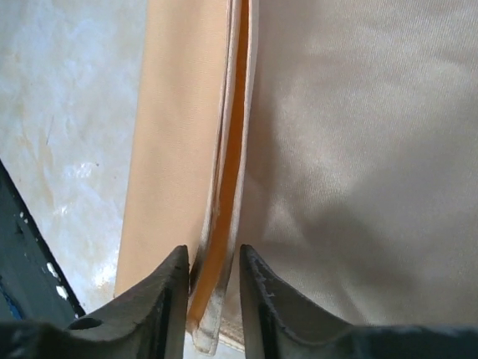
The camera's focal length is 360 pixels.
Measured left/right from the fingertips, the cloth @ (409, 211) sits 68 millimetres to the right.
